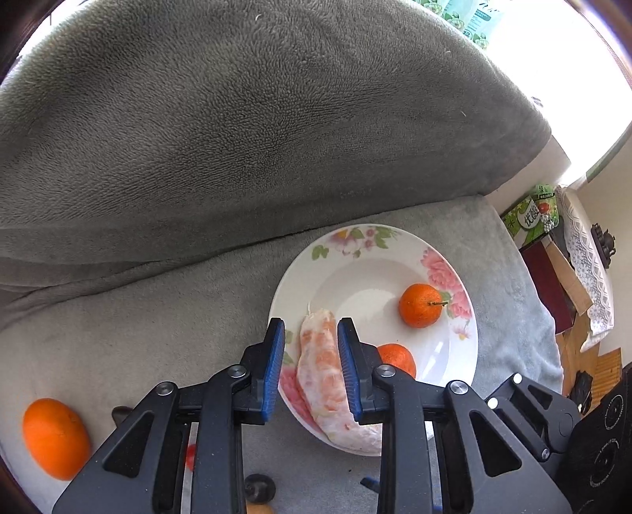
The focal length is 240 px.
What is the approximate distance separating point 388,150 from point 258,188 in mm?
90

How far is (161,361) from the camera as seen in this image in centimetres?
14.2

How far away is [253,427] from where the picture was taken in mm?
138

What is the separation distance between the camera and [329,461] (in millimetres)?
137

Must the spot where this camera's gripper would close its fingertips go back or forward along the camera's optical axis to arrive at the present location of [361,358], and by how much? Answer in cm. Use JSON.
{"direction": "back", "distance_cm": 4.3}

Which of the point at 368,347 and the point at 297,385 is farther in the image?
the point at 297,385

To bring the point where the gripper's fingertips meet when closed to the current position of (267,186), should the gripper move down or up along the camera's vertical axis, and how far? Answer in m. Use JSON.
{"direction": "up", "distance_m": 0.076}

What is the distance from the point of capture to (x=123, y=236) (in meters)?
0.105

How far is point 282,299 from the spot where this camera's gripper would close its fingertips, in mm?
32

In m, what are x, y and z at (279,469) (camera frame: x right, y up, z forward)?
(-0.023, -0.149, 0.127)

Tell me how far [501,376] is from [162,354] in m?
0.338

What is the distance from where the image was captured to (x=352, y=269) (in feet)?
0.628

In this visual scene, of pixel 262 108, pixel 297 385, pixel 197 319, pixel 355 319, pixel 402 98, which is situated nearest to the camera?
pixel 262 108

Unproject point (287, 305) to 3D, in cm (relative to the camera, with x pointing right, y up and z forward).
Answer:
(-1.5, -2.8, 15.7)

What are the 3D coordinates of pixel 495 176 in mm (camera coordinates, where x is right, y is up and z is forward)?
(268, 125, 263)

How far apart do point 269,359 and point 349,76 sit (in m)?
0.118

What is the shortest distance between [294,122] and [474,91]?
0.444 ft

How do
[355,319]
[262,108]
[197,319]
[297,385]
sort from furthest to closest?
[355,319] → [197,319] → [297,385] → [262,108]

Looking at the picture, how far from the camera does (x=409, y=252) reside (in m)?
0.201

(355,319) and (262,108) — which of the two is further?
(355,319)

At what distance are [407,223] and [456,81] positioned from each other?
169 millimetres

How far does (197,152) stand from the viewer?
80 millimetres

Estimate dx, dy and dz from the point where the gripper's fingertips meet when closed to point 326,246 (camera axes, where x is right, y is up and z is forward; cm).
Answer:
(1.2, 4.7, 4.8)

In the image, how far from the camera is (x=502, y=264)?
10.53 inches

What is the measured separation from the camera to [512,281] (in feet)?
0.848

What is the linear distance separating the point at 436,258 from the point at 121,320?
273 mm

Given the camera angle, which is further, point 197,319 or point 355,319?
point 355,319
